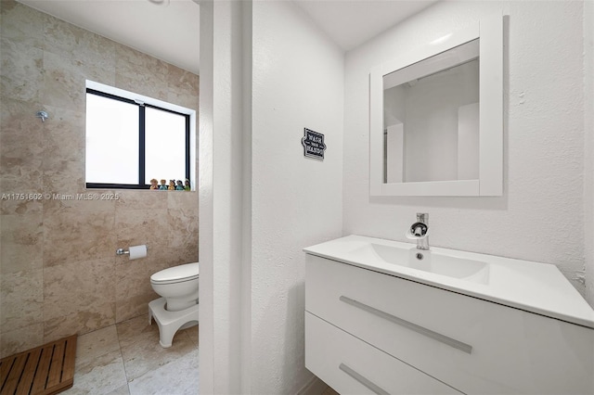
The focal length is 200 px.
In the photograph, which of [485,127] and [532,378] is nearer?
[532,378]

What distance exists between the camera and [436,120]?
3.39 feet

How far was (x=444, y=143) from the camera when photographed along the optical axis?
39.6 inches

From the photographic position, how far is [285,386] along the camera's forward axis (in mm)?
989

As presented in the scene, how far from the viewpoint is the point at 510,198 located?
0.83 m

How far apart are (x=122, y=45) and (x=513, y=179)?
9.29 ft

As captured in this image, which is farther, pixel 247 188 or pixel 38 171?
pixel 38 171

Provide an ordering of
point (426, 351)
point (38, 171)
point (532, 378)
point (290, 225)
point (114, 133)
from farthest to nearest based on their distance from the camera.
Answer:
point (114, 133) > point (38, 171) > point (290, 225) > point (426, 351) > point (532, 378)

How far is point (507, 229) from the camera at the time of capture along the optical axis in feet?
2.75

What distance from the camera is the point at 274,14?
943 millimetres

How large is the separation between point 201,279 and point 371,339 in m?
0.72

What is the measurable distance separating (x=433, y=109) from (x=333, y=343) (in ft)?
3.95

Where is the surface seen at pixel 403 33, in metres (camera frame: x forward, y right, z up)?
(1.11, 0.58, 0.90)

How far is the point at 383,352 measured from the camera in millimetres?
697

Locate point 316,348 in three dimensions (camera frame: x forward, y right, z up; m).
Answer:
(0.88, 0.09, -0.66)

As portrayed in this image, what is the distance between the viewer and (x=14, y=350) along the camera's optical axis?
134cm

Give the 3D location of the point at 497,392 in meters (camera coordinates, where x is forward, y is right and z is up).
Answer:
(0.50, 0.50, -0.49)

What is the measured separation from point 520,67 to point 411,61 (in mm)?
430

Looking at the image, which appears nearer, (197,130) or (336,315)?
(336,315)

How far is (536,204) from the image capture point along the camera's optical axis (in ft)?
2.57

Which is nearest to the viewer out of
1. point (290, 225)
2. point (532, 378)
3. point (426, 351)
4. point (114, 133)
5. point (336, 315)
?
point (532, 378)

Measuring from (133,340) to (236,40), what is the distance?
214 cm

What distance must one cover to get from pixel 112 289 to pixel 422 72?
271 centimetres
